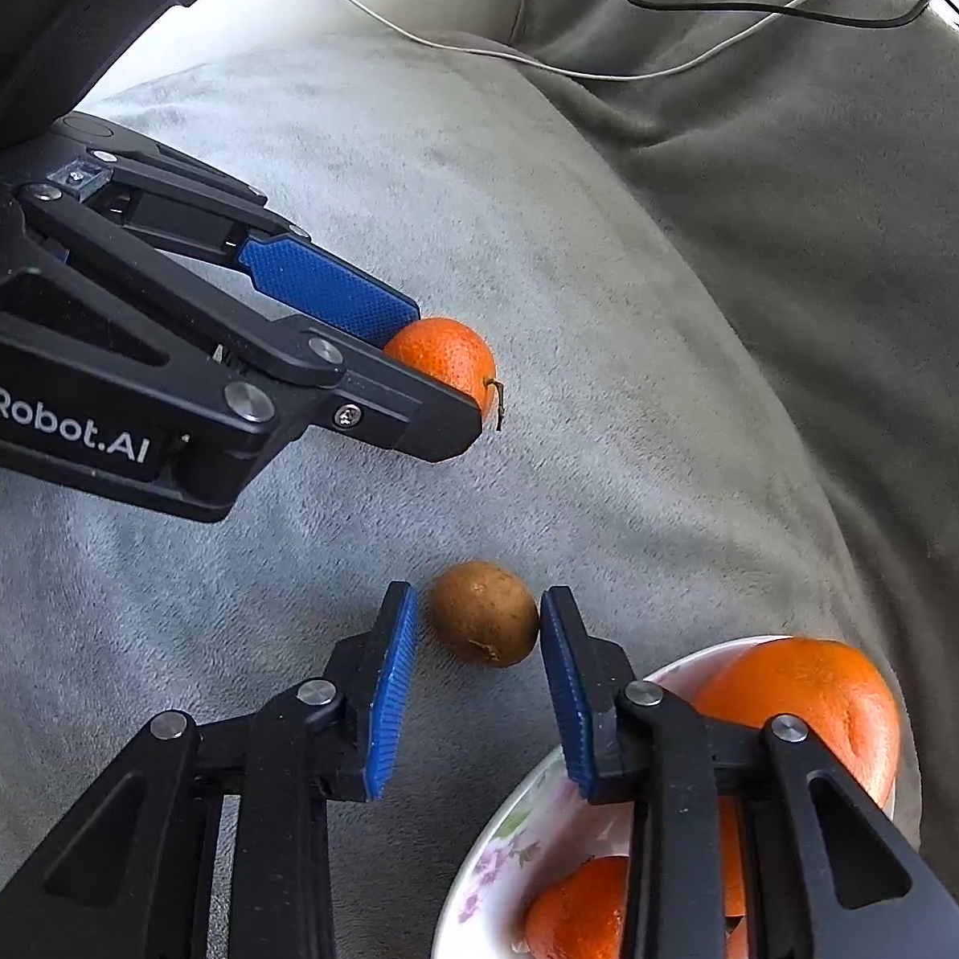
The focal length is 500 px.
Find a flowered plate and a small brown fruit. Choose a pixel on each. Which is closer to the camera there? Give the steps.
Flowered plate: at (493, 850), depth: about 9.0 cm
Small brown fruit: at (485, 613), depth: about 11.7 cm
Compare the depths: 9.0 < 11.7
Closer: flowered plate
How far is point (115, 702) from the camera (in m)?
0.102
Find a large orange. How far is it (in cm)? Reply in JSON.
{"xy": [814, 706], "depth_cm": 7.6}
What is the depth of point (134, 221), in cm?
9.1
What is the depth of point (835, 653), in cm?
8.6
